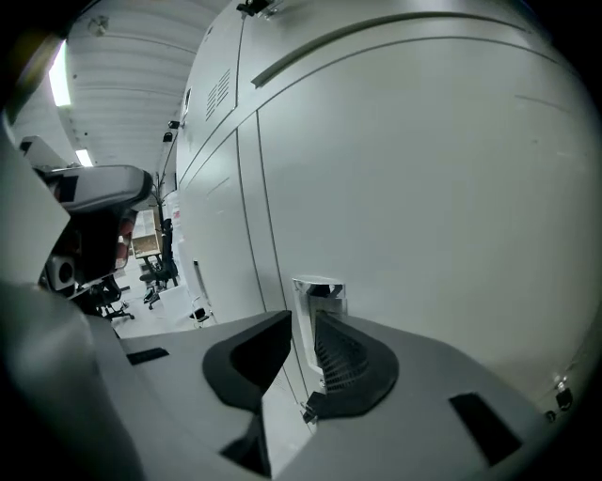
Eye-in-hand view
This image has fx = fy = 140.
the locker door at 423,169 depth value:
0.050 m.
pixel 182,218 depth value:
0.264 m.
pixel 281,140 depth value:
0.088 m.
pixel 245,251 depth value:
0.136 m.
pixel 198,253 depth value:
0.229 m.
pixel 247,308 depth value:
0.161 m.
